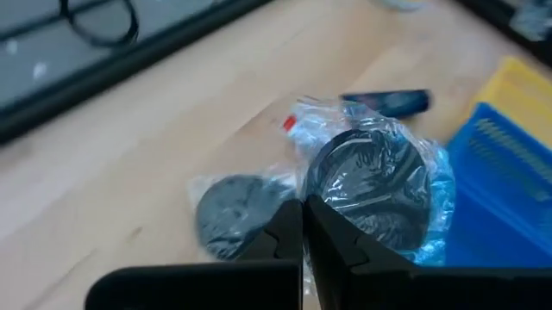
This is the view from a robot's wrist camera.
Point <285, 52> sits 13.7 inches from the camera.
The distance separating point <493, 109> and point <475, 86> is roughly 5.4 inches.
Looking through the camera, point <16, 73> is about 10.2 inches away.
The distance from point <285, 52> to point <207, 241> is 9.6 inches.
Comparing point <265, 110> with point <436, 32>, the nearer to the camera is point <265, 110>.
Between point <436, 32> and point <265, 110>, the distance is 13.5 inches.
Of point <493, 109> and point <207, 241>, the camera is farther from point <493, 109>.
